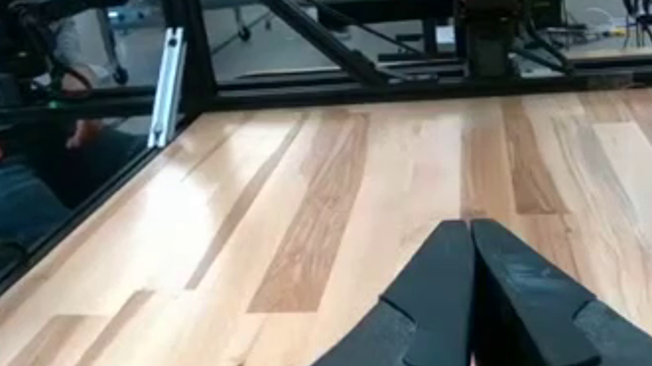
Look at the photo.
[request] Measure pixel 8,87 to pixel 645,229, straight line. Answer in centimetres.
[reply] 75.9
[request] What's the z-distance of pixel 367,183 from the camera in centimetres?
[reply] 56.5
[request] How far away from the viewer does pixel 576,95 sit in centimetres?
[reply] 70.1
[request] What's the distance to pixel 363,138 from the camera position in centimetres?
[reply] 66.8
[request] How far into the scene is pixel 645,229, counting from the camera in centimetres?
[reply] 43.1
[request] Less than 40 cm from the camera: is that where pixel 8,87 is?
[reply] nope
